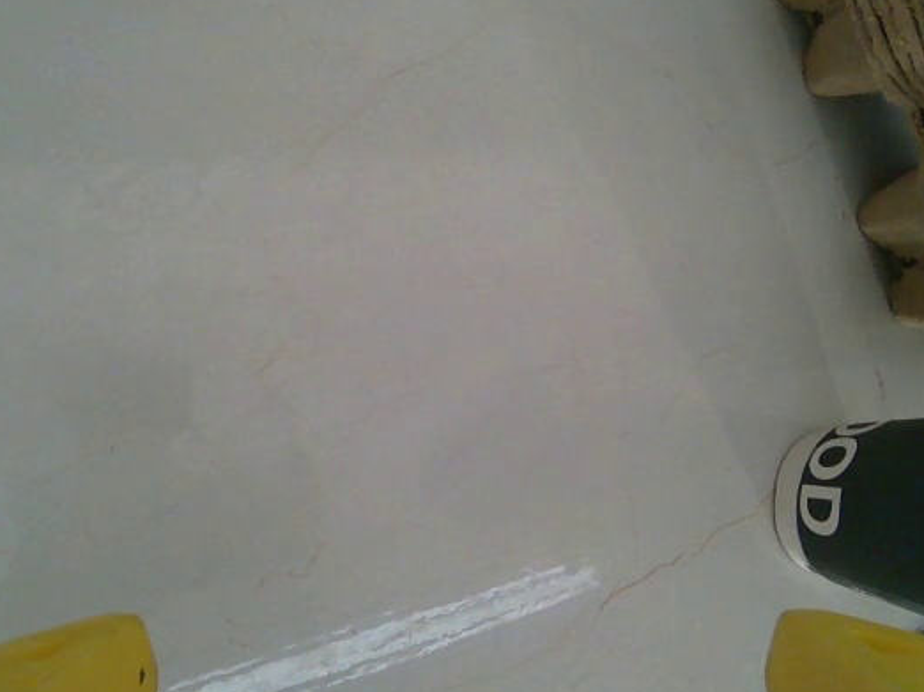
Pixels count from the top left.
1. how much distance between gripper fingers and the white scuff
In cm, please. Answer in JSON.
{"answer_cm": 12.7}
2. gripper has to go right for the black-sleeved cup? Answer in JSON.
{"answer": true}
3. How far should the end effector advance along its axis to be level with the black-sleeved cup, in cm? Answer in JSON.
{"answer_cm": 12.5}
